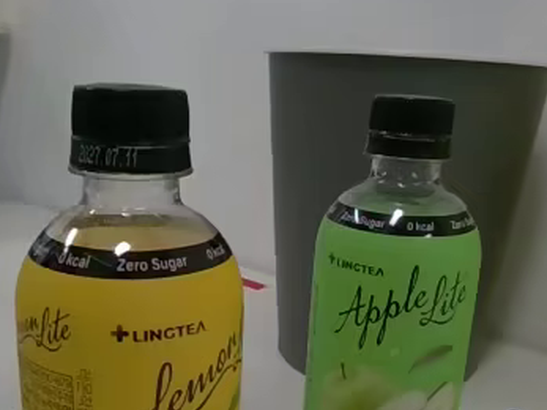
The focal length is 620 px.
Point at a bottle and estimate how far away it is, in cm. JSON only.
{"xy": [394, 281], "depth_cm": 21.3}
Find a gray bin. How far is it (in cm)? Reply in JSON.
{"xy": [319, 117], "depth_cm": 39.0}
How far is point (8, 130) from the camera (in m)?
0.911
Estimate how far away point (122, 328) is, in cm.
14.9
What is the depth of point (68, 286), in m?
0.151
